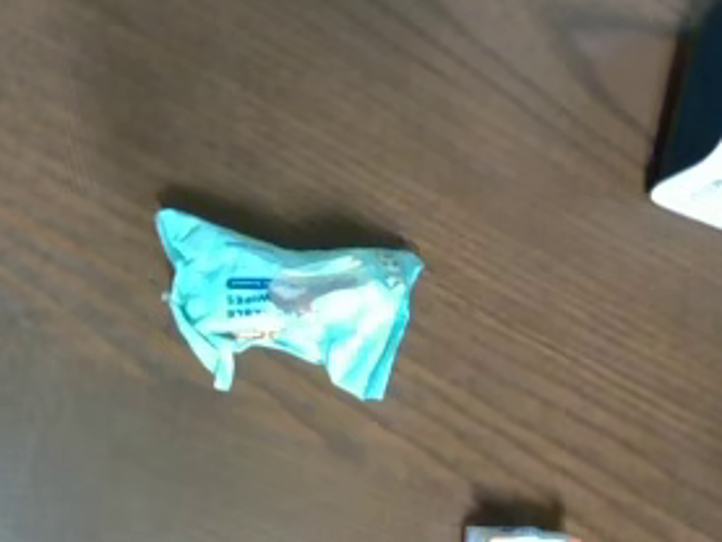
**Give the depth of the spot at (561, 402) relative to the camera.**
0.449 meters

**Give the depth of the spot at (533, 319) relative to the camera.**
0.446 meters

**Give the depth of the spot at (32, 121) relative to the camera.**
0.356 meters

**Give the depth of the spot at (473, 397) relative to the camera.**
0.428 meters

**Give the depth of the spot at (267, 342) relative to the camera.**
0.350 meters

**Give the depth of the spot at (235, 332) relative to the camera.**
0.341 meters

